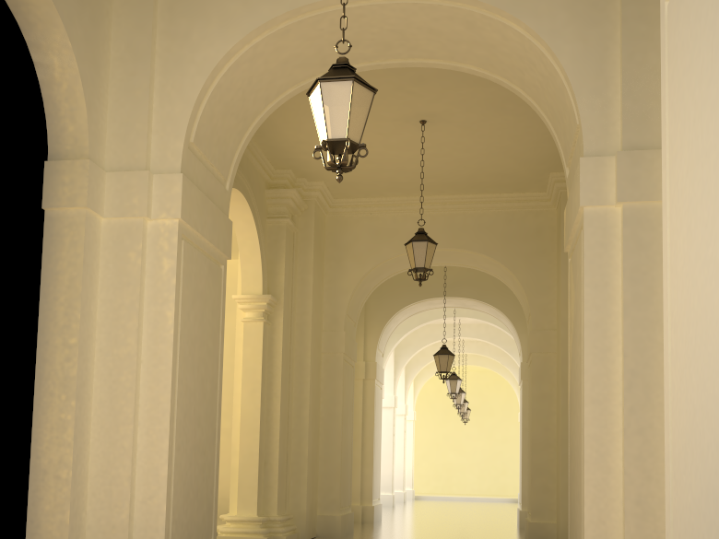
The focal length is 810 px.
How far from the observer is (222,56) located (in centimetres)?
788

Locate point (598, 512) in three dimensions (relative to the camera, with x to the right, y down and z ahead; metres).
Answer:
(1.95, 1.96, 6.35)

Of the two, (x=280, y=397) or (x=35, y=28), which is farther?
(x=280, y=397)

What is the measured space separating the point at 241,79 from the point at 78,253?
245 cm

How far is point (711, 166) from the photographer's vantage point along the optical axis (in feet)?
9.73

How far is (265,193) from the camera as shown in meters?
14.6

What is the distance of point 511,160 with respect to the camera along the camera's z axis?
1418cm

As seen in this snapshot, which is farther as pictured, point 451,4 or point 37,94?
point 451,4

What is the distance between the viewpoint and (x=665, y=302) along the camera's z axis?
11.9 feet

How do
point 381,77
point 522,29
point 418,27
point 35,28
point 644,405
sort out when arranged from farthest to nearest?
1. point 381,77
2. point 418,27
3. point 522,29
4. point 35,28
5. point 644,405

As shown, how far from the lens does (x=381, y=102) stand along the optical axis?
12.2 meters

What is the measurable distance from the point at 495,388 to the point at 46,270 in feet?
118

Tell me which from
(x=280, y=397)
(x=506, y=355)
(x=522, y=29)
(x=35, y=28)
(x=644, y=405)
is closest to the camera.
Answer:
(x=644, y=405)

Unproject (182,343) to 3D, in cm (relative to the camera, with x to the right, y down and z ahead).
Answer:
(-165, 69, 752)

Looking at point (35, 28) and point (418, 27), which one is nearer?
point (35, 28)

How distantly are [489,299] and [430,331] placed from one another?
9.34m

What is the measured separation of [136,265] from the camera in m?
7.41

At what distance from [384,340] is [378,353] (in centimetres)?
64

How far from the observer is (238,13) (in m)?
7.96

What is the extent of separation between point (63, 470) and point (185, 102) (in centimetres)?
354

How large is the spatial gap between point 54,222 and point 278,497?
25.2 ft

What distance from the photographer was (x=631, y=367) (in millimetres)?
6506

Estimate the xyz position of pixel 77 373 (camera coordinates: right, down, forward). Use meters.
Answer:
(-2.45, 0.90, 6.95)
